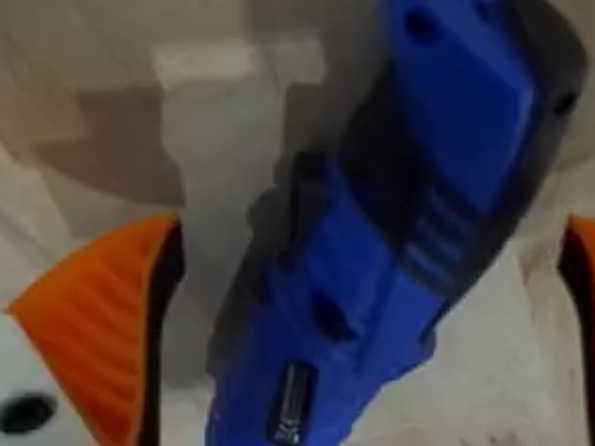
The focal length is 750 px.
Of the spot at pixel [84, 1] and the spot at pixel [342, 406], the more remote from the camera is the spot at pixel [342, 406].
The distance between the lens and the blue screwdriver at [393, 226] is 17.8 cm.
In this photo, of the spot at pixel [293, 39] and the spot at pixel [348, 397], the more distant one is the spot at pixel [348, 397].
